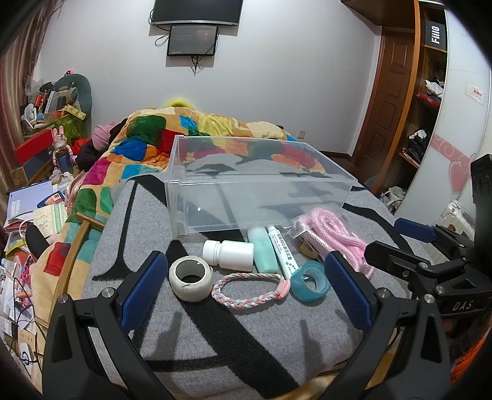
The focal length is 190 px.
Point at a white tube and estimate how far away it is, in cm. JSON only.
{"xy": [282, 254], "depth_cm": 19.7}
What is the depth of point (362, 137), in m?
2.059
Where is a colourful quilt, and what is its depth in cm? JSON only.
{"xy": [144, 142], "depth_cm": 60.7}
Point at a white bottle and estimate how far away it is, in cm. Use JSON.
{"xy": [229, 251], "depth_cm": 17.4}
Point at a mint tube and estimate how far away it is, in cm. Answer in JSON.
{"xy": [261, 250], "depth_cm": 19.8}
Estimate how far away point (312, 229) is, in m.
0.210
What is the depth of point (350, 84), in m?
1.701
